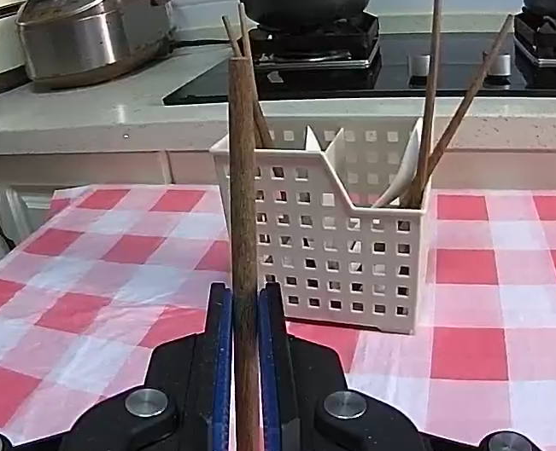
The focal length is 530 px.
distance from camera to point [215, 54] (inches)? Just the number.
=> 41.3
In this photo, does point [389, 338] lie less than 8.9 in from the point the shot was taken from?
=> no
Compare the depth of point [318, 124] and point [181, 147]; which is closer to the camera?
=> point [318, 124]
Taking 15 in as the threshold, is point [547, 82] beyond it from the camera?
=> yes
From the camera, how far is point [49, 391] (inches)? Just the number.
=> 14.4
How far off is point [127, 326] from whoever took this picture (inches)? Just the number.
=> 17.0
